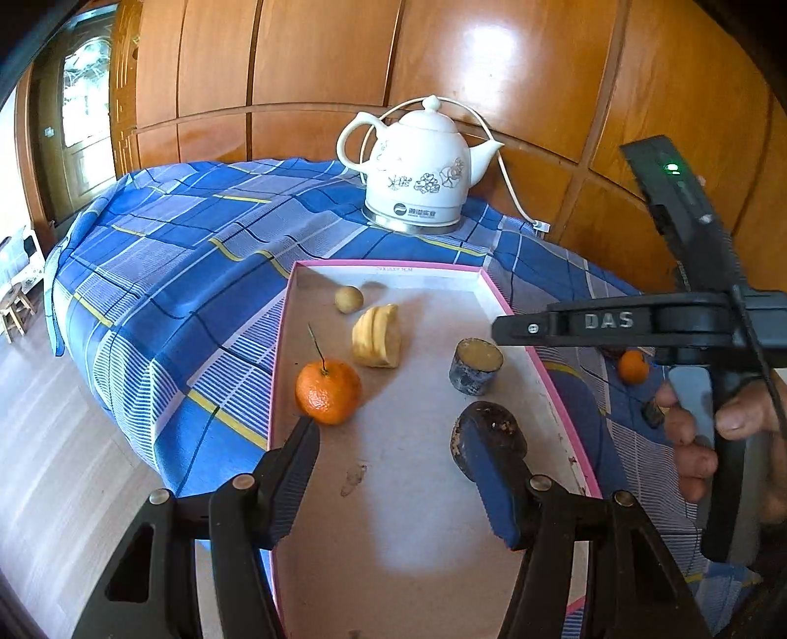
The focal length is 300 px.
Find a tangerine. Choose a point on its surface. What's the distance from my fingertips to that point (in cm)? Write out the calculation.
Where the fingertips would meet: at (390, 421), depth ~ 13.1 cm
Tangerine: at (326, 387), depth ~ 16.6 cm
Forward = object depth - fingertip depth = 16.6 - 13.1 = 3.5 cm
Right of the fingertips ~ -3.6 cm
Down from the fingertips ~ -1.0 cm
Distance = sqrt(forward**2 + right**2 + down**2) = sqrt(3.5**2 + (-3.6)**2 + (-1.0)**2) = 5.1 cm
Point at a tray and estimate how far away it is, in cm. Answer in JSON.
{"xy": [392, 549], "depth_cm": 13.6}
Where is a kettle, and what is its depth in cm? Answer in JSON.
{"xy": [422, 169], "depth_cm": 33.4}
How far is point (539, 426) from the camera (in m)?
0.199
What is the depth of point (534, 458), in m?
0.182
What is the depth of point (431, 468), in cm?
17.3
